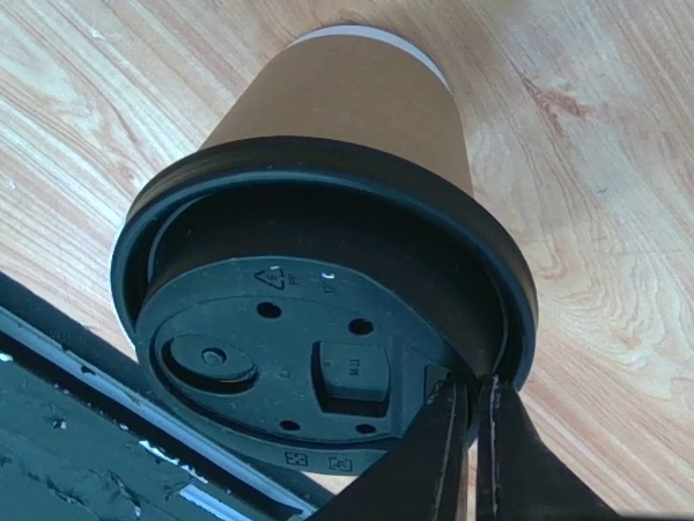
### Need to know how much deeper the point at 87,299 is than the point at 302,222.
~17.7 cm

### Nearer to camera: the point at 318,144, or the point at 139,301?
the point at 318,144

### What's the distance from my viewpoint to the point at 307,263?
~12.8 cm

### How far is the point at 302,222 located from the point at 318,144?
~1.4 cm

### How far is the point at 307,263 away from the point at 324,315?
~1.3 cm

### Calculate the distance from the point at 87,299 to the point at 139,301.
~16.0 cm

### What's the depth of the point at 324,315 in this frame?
~13.7 cm

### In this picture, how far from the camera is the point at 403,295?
~12.9 cm

